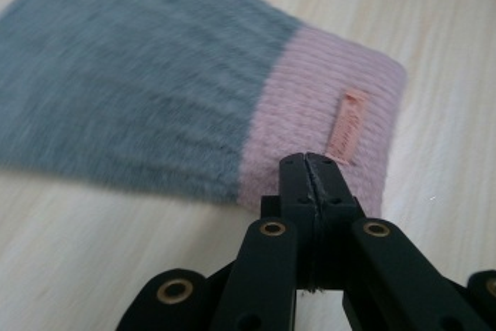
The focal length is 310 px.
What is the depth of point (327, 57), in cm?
14.7
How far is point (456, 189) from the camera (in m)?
0.14
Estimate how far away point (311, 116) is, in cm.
13.6
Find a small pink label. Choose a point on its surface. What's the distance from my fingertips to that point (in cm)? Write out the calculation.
Where the fingertips would meet: pixel (304, 180), depth: about 11.4 cm
Small pink label: pixel (352, 113), depth: about 14.1 cm
Ahead = object depth - fingertip depth = 14.1 - 11.4 = 2.7 cm
Right of the fingertips: about 2.4 cm
Down from the fingertips: about -2.9 cm
Distance = sqrt(ahead^2 + right^2 + down^2) = sqrt(2.7^2 + 2.4^2 + (-2.9)^2) = 4.6 cm
